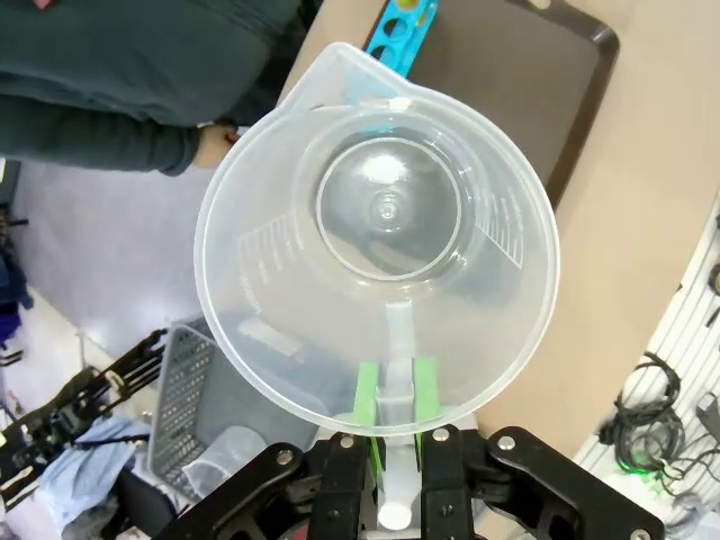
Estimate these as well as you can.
Input: Depth to the point at <657, 122>, please.
Output: Judging by eye, the point at <657, 122> is 40.0 centimeters from the camera.
Input: camera to the point at <587, 174> distance pls
Output: From the lens, the point at <587, 174> is about 44.0 centimeters away.
Input: Find the depth of the point at <191, 225>.
Output: Seen from the camera, the point at <191, 225> lies at a depth of 158.9 centimeters.
